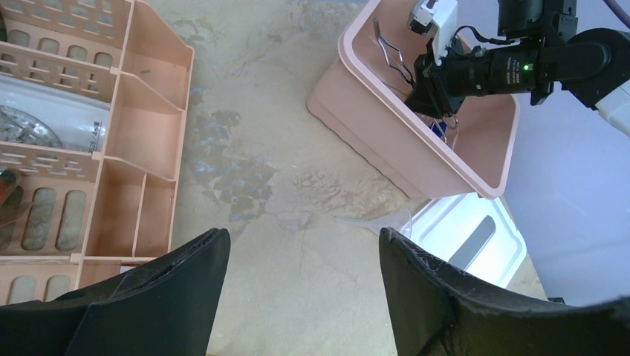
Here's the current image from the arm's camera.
From point (32,43), how far is point (408,339), in millimetres? Reply in plain English.
It comes to 434 mm.
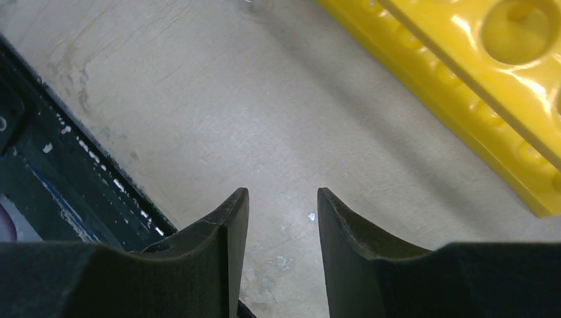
From point (363,16), how far is point (102,40), in millimetres? Reply in plain English.
It comes to 218 mm.
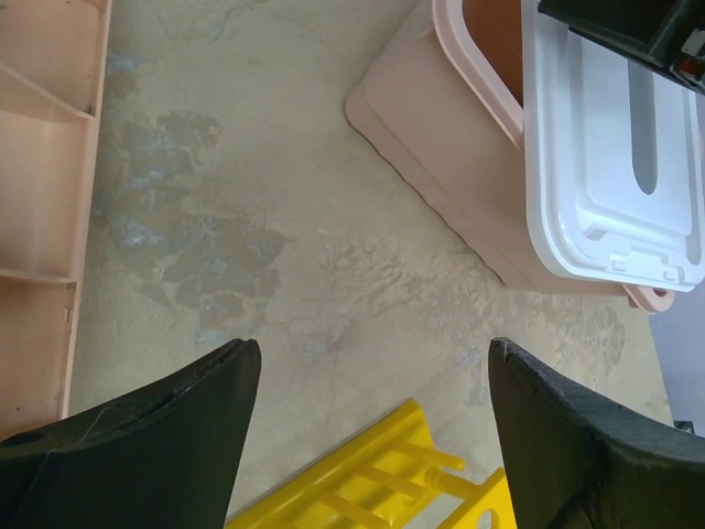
From point (283,371), how far is point (391,397), in millimetres? Reply in plain English.
It comes to 95 mm.
